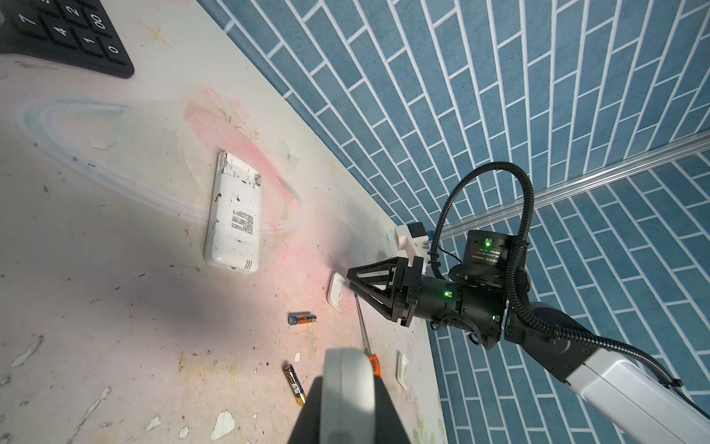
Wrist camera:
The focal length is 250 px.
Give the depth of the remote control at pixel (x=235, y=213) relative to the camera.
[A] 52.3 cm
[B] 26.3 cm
[B] 26.3 cm
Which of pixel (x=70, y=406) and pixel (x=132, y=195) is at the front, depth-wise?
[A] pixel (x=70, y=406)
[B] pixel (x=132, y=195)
[A] pixel (x=70, y=406)
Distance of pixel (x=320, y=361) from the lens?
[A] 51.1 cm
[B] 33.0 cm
[B] 33.0 cm
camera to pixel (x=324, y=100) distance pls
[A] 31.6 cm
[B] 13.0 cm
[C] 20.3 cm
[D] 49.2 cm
[D] 49.2 cm
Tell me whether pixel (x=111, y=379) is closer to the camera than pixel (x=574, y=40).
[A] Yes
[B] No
[A] Yes
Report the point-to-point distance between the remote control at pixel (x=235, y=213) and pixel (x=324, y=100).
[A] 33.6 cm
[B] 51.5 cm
[A] 33.6 cm
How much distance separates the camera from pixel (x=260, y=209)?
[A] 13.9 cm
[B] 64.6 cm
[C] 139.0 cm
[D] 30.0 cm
[D] 30.0 cm
